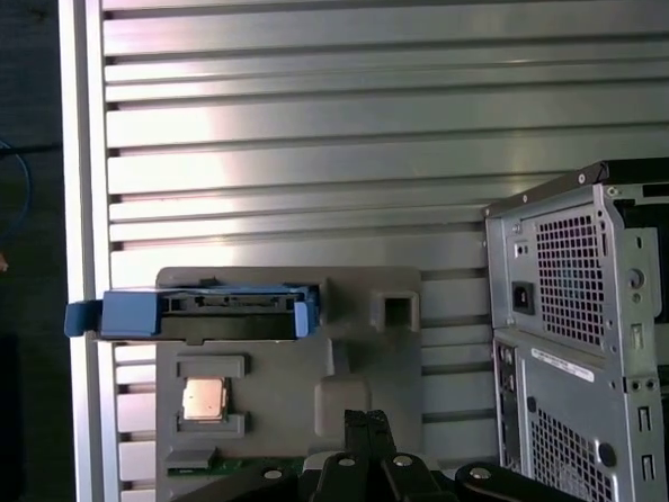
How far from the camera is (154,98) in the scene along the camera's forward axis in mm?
380

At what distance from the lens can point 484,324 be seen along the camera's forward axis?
0.373m

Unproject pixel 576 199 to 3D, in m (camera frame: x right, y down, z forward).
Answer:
(0.136, -0.029, 0.247)

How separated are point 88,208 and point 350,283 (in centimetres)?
23.1

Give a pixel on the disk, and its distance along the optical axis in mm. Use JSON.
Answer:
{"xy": [199, 312], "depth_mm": 219}

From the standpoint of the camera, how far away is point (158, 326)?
21.5cm

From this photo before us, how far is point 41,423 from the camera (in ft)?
3.806

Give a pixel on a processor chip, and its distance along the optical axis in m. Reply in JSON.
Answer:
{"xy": [205, 399], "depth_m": 0.352}

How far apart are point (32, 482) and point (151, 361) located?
112.9cm

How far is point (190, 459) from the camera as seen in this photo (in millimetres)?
340

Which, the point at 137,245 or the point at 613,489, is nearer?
the point at 613,489

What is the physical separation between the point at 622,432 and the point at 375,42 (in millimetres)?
333

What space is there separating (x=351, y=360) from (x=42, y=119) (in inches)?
49.22

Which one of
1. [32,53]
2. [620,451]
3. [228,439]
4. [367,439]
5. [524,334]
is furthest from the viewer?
[32,53]

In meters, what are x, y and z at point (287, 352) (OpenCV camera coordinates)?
(-0.038, 0.083, 0.364)

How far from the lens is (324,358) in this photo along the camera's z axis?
1.198 feet

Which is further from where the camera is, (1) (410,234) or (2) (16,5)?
(2) (16,5)

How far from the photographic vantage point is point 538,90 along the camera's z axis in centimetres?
38.1

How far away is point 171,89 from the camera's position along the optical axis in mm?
380
